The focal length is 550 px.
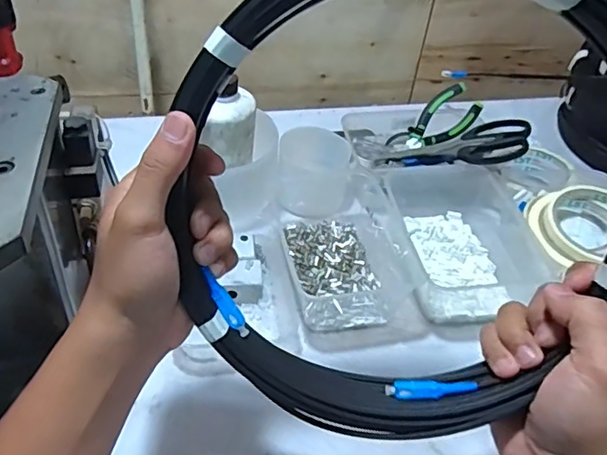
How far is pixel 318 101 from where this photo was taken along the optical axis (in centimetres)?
96.5

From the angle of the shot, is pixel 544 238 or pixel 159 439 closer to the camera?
pixel 159 439

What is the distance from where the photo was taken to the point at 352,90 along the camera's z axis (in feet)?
3.17

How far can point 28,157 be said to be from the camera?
0.34 metres

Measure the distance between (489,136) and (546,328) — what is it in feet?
1.12

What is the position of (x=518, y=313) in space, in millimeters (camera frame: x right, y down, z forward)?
(131, 53, 359)

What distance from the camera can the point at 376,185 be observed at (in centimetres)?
63.1

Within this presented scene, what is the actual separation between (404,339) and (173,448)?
237 millimetres

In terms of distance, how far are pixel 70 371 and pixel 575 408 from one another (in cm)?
25.9

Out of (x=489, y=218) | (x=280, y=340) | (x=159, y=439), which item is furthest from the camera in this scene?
(x=489, y=218)

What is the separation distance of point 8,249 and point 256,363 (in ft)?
0.52

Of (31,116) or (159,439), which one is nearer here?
(31,116)

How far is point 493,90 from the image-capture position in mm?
1013

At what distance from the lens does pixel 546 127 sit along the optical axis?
0.84 m

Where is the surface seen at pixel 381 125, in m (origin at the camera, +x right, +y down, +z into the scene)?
(0.096, -0.130, 0.708)

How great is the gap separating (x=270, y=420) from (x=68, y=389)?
0.717ft

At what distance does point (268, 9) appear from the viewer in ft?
0.87

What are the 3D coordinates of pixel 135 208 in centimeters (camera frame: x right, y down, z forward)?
(-8.5, -1.0, 26.7)

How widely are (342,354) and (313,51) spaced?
21.86 inches

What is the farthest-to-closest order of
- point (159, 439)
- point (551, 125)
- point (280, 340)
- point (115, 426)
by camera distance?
point (551, 125)
point (280, 340)
point (159, 439)
point (115, 426)

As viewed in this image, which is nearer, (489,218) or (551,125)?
(489,218)

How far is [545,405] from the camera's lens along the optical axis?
30.9cm

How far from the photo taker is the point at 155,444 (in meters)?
0.43
